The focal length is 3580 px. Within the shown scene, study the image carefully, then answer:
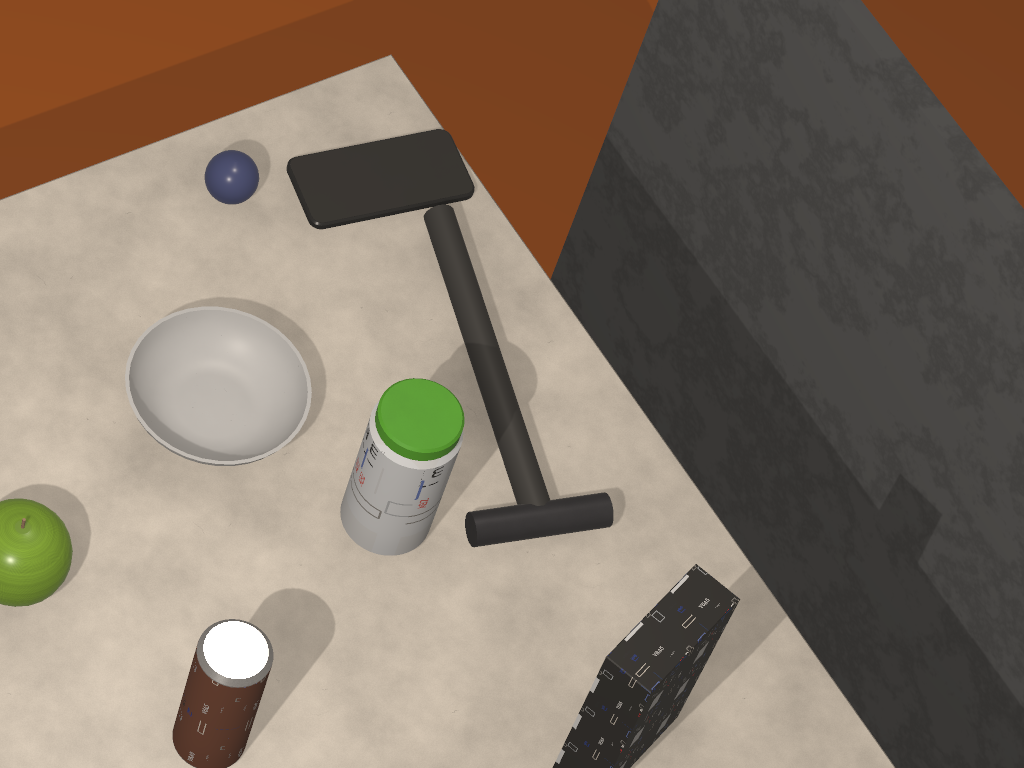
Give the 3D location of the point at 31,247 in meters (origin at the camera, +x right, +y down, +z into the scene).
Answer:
(-0.370, -0.105, 2.755)

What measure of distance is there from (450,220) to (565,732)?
17.44 inches

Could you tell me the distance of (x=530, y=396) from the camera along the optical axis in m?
2.777

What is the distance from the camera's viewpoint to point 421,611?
2651mm

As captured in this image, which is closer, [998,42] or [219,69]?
[219,69]

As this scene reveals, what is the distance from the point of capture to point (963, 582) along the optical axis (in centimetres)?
307.3

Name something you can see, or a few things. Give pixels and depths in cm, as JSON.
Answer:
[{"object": "bowl", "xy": [218, 386], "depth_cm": 271.6}, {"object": "phone", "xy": [380, 178], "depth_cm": 285.2}]

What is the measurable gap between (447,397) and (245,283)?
271 mm

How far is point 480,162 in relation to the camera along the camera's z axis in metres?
3.669

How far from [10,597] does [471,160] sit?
1.231m

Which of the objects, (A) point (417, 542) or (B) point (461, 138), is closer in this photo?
(A) point (417, 542)

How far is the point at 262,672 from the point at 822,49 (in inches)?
32.38

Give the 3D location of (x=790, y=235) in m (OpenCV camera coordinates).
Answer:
(0.242, -0.129, 3.106)

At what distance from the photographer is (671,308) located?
3.325 metres

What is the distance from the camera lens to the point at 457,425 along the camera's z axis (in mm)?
2567

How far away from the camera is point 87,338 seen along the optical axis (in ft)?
8.924

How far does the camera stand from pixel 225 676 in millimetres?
2433

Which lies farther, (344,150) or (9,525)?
(344,150)
